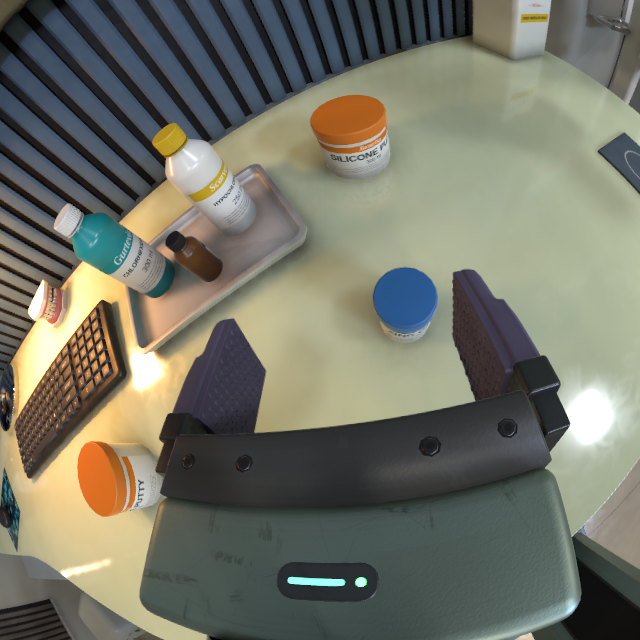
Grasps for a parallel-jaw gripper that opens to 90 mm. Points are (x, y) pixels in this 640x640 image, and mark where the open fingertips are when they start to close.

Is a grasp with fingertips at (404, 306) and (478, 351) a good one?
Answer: No

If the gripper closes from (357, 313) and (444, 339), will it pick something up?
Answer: Yes

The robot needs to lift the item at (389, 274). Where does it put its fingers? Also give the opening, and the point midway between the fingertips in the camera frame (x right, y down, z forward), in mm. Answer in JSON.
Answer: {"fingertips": [[362, 310], [447, 311]], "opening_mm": 70, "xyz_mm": [69, -8, 234]}

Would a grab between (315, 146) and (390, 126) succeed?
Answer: Yes

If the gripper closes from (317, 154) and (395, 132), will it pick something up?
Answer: Yes

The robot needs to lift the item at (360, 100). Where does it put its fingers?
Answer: [[314, 143], [391, 127]]

